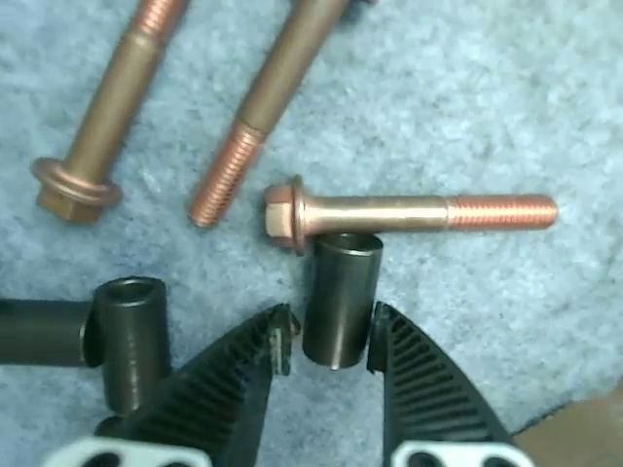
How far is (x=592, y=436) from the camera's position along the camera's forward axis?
0.127 meters

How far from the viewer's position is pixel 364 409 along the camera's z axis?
0.141 m

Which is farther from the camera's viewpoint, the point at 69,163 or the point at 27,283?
the point at 27,283

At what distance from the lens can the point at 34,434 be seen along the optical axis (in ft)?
0.467

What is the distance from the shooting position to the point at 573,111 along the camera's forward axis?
112 millimetres

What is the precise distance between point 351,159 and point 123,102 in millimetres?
56

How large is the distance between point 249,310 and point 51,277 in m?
0.056

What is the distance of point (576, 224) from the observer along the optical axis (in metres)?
0.122

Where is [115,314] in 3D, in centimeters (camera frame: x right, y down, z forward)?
(-5.3, 2.1, 11.2)

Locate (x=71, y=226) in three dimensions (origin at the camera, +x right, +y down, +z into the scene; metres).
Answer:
(-0.068, -0.002, 0.120)

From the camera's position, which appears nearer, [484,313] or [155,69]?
[155,69]

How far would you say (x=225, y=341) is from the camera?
0.347ft

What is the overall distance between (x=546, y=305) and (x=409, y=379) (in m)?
0.061

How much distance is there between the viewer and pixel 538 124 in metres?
0.113

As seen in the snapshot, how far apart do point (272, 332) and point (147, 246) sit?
43 millimetres

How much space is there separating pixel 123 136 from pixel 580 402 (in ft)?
0.502

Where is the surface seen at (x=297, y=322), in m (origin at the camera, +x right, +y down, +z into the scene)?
(-0.007, 0.026, 0.128)

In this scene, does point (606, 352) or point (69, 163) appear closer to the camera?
point (69, 163)

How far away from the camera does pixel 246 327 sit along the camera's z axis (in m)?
0.111

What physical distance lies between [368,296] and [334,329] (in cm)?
1.2

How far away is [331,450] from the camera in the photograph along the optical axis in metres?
0.146
